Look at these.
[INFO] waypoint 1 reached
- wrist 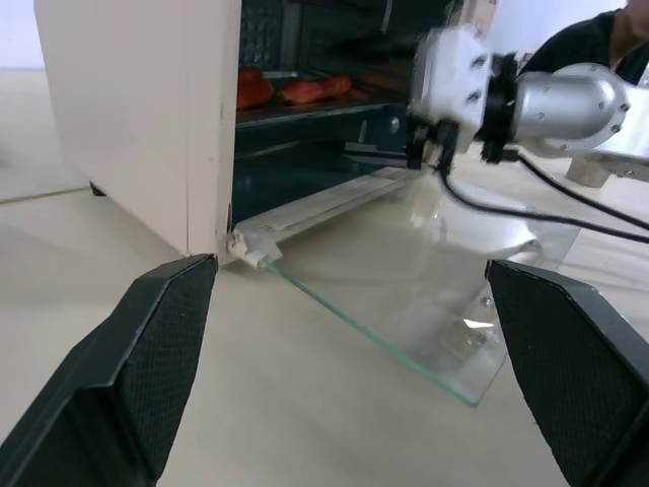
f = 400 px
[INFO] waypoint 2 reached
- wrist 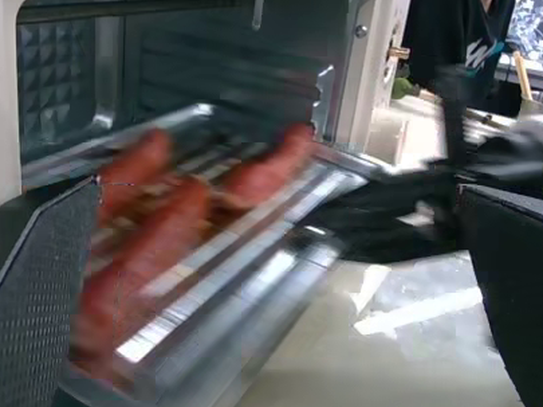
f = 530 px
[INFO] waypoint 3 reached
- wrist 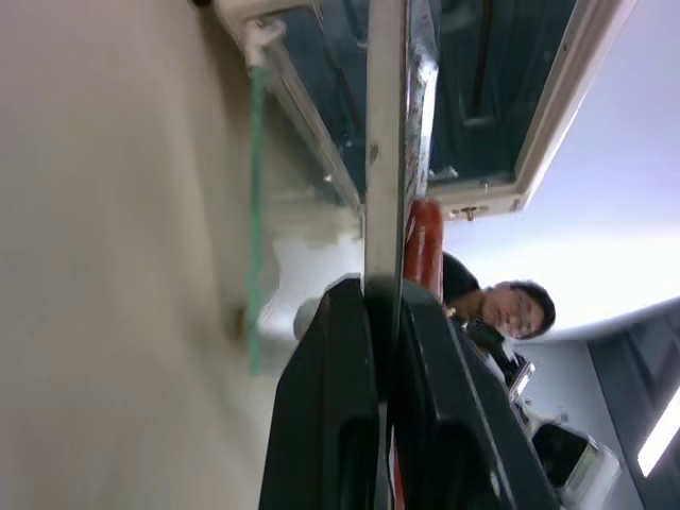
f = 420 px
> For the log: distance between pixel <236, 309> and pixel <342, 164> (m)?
They're about 0.186 metres apart.
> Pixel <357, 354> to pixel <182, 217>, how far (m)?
I get 0.135 metres.
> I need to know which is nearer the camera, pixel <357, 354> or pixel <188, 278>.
Pixel <357, 354> sits closer.
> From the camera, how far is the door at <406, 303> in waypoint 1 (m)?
The depth is 0.281 metres.
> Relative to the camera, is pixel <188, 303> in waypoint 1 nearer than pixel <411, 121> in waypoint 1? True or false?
True.
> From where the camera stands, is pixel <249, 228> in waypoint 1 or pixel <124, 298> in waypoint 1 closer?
Pixel <124, 298> in waypoint 1, it seems.
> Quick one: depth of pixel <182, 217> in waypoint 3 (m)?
0.176 metres or so.
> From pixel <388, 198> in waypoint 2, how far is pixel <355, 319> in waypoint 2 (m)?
Straight line: 0.126 metres.
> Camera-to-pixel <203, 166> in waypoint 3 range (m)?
Maybe 0.192 metres.
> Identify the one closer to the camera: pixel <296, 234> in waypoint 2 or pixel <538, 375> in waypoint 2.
The closer one is pixel <538, 375> in waypoint 2.
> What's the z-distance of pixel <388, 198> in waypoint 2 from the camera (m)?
Close to 0.272 metres.
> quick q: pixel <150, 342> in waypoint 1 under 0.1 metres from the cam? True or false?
True.
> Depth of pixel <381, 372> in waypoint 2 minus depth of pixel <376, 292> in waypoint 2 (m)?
Approximately -0.080 metres.
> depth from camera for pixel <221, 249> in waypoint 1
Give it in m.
The depth is 0.236 metres.
